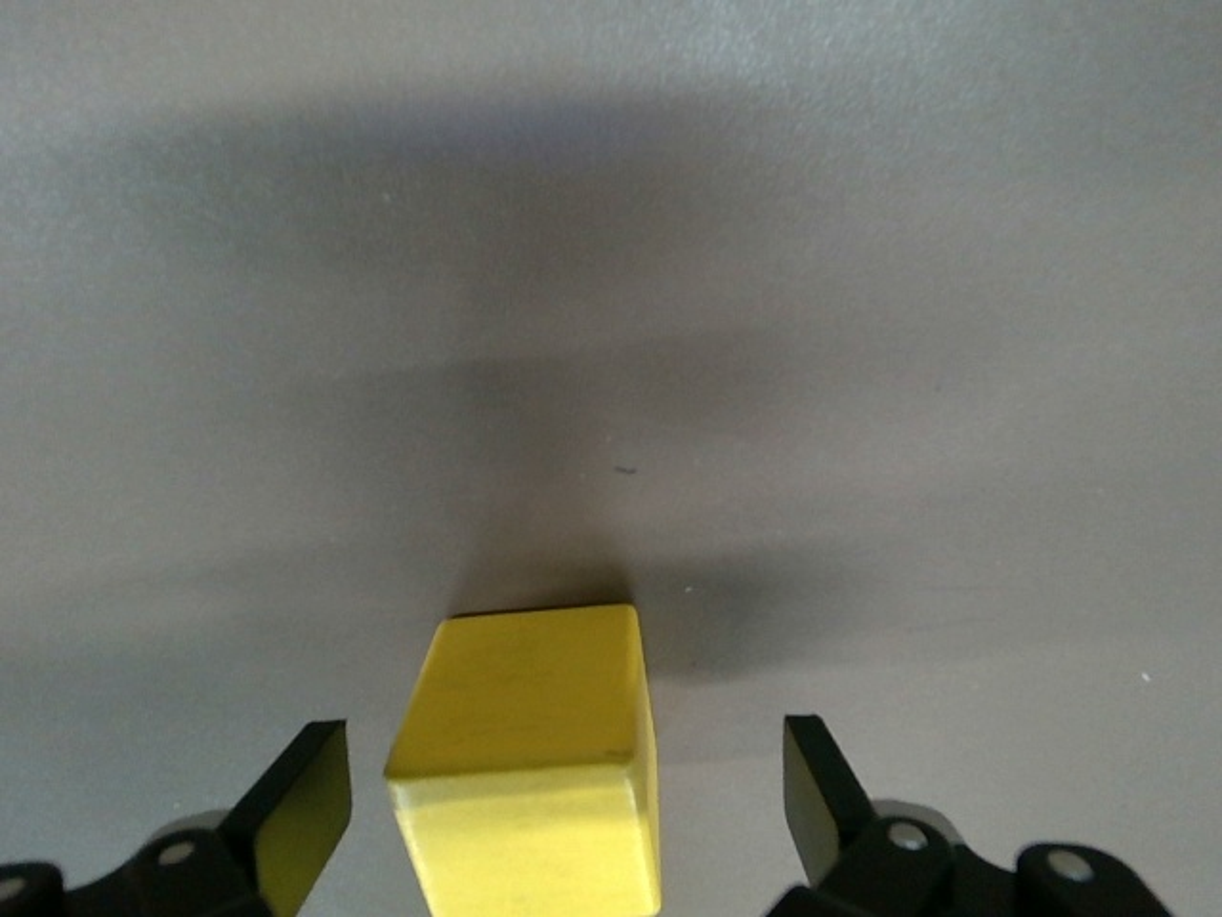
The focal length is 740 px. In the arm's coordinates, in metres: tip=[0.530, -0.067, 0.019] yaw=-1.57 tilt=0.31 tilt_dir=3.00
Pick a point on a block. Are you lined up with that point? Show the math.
Block: pixel (533, 755)
Where the gripper would land: (566, 730)
Gap right in the image ≈ -0.005 m
Gap up in the image ≈ 0.009 m (measured parallel to the ground, though from here the point appears below the landing spot)
Image right, in the arm's axes = (cos(yaw), sin(yaw)) = (cos(-1.57), sin(-1.57)) = (0.001, -1.000)
Image up, in the arm's axes = (-sin(yaw), cos(yaw)) = (1.000, 0.001)
Move = gap right × image right + gap up × image up = -0.005 × (0.001, -1.000) + 0.009 × (1.000, 0.001) = (0.009, 0.005) m
New position = tip + move = (0.530, -0.067) + (0.009, 0.005) = (0.539, -0.062) m
Distance to move = √(0.009² + 0.005²) = 0.010 m
Lined up (within 0.02 m)? 0.010 < 0.02, so yes
